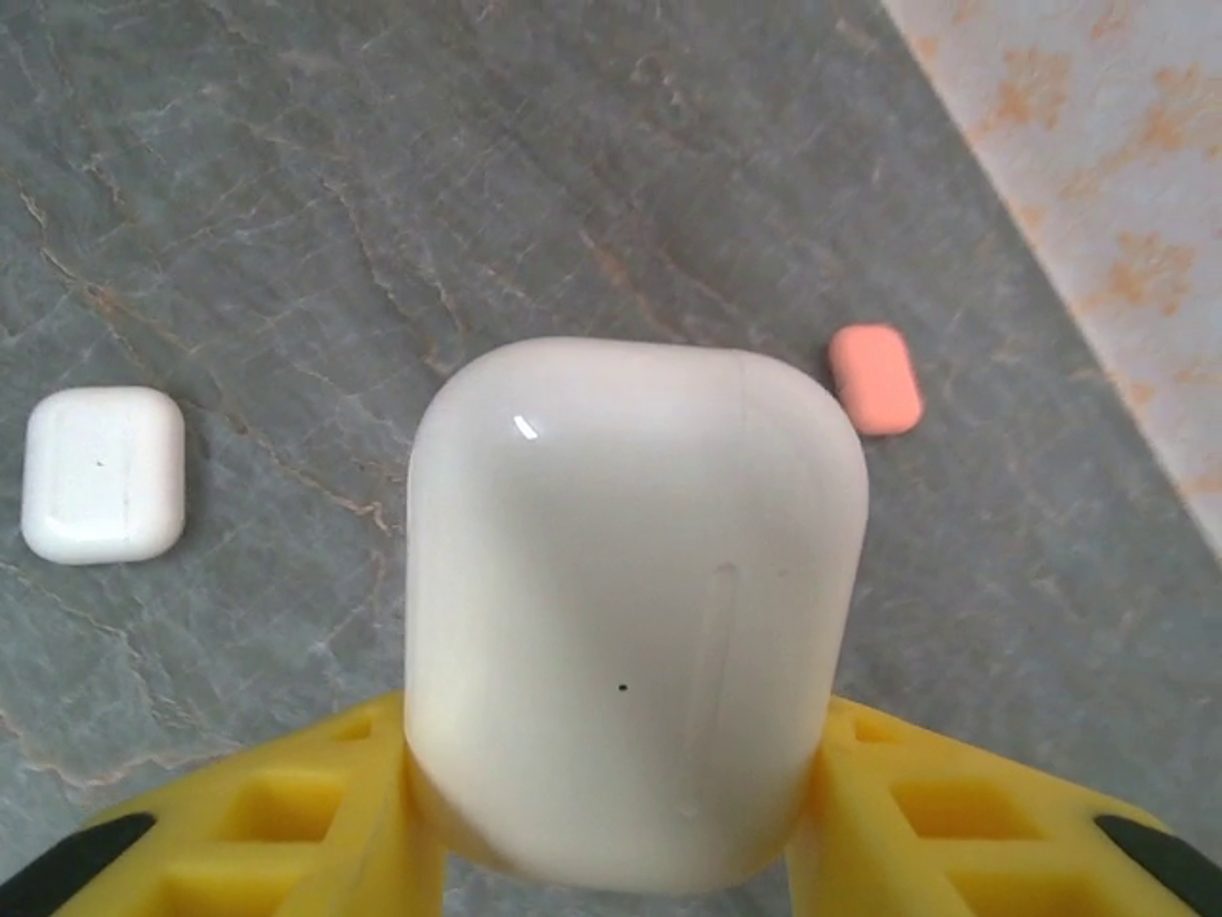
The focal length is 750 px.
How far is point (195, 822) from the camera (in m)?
0.062
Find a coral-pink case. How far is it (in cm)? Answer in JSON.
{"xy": [875, 377], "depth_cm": 38.0}
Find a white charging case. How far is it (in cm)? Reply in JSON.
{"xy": [634, 612], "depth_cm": 7.3}
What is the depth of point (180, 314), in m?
0.281
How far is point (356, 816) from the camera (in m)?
0.064
